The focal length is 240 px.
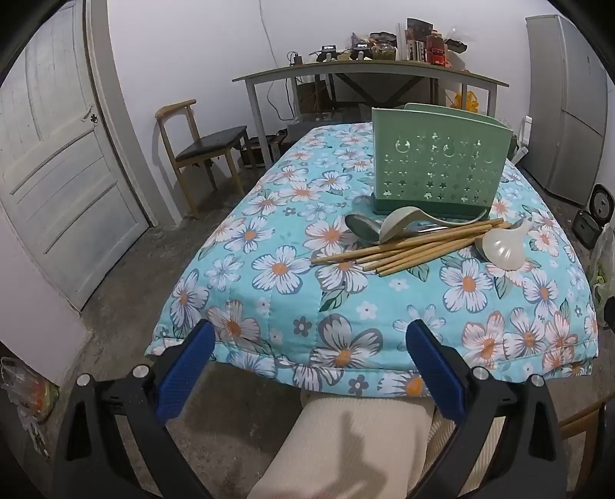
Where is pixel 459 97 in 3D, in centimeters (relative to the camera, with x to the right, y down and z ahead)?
(122.2, -129.4, 126.3)

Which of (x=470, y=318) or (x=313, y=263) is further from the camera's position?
(x=313, y=263)

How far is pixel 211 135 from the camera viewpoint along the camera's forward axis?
49.69 inches

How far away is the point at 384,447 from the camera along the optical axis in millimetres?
141

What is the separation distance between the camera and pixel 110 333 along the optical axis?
2.559ft

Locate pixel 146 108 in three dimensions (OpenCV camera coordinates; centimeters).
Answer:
(-88.9, -82.8, 87.9)

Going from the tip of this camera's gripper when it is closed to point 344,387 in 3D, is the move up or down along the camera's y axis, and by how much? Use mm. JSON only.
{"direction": "down", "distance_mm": 79}

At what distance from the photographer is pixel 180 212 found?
1.34m

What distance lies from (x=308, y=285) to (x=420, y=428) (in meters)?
0.18

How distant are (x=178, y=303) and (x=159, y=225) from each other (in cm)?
142.1

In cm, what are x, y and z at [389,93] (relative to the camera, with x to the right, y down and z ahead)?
(64.5, -129.5, 143.5)

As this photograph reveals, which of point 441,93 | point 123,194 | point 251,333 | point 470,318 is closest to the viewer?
point 470,318

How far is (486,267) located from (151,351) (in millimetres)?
430

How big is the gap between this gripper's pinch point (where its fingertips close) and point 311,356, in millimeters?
98

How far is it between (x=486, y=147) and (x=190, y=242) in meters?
1.29

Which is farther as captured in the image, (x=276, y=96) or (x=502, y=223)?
(x=276, y=96)

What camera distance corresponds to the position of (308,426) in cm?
17.8

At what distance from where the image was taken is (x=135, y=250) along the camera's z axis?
3.979 ft

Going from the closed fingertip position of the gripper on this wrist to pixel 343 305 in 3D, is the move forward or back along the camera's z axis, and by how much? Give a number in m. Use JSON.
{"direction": "forward", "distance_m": 0.078}

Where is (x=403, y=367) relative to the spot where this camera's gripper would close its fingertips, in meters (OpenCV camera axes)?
(0.082, 0.058, 0.043)

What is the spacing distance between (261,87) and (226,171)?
82.4 centimetres

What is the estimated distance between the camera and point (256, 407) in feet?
1.90

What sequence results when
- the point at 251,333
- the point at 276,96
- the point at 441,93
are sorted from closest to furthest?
1. the point at 251,333
2. the point at 441,93
3. the point at 276,96

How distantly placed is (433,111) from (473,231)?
16.7cm

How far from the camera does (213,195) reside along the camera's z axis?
59.56 inches

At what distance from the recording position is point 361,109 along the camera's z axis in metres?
1.27

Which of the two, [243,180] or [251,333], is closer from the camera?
[251,333]
